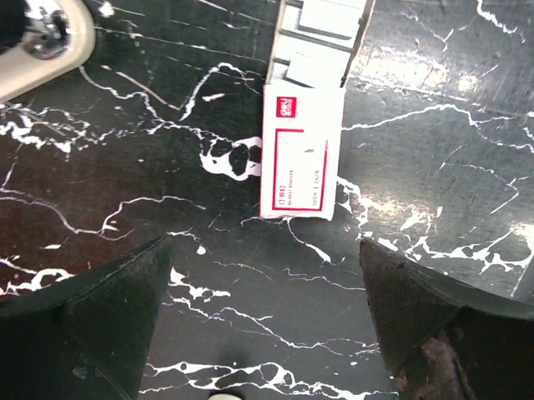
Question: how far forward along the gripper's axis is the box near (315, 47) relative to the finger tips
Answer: Roughly 7.8 centimetres

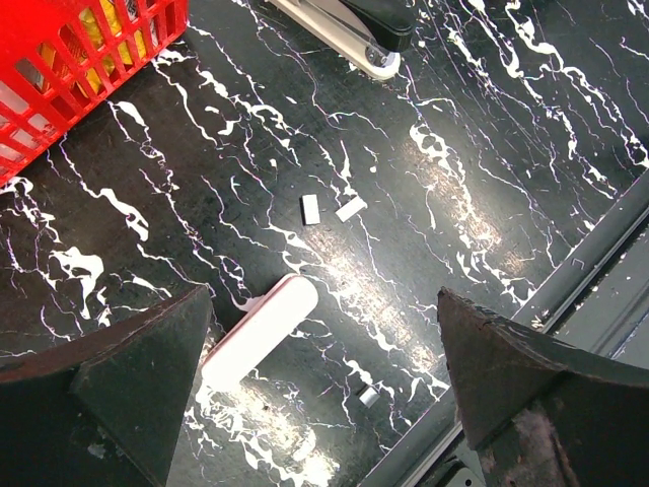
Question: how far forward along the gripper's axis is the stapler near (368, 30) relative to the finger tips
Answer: Roughly 26.4 centimetres

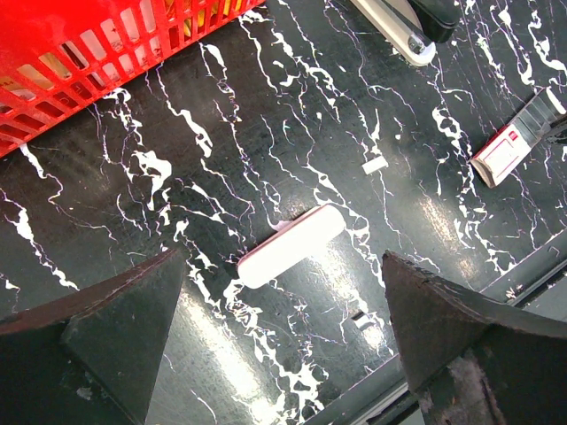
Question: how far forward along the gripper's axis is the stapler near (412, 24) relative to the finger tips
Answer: Roughly 30.1 centimetres

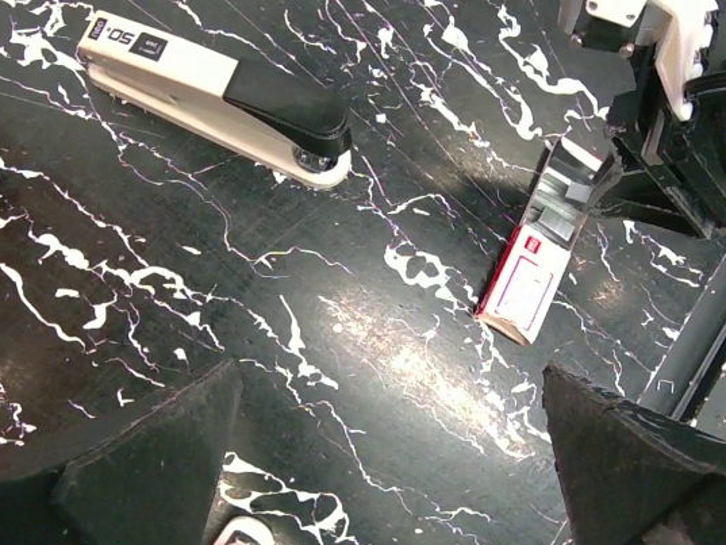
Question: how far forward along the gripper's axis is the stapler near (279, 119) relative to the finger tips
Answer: Roughly 16.1 centimetres

